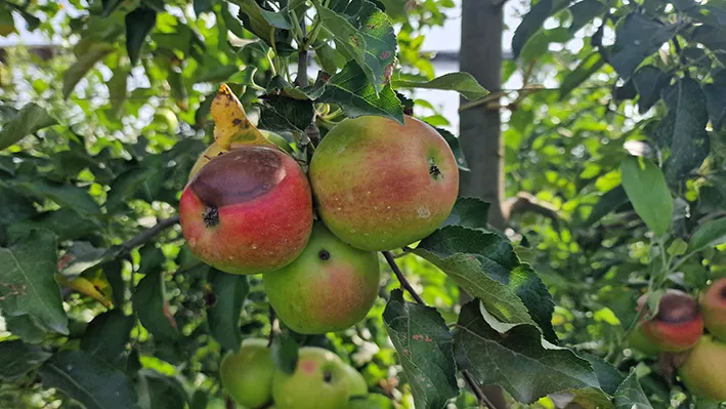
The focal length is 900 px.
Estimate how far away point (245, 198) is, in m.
0.432
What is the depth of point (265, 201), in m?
0.432
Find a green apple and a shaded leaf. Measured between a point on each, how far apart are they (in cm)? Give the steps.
Green apple: at (383, 181), depth: about 44.0 cm
Shaded leaf: at (647, 193), depth: about 60.1 cm
Gap in the image plane: about 18.0 cm
Depth gap = 60.1 - 44.0 = 16.1 cm
Total distance = sqrt(gap in the image plane^2 + depth gap^2) = sqrt(18.0^2 + 16.1^2) = 24.1 cm
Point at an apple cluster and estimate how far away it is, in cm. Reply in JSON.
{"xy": [321, 214], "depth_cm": 46.8}
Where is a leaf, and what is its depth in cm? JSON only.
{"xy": [490, 275], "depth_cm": 46.6}
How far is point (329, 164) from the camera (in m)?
0.450
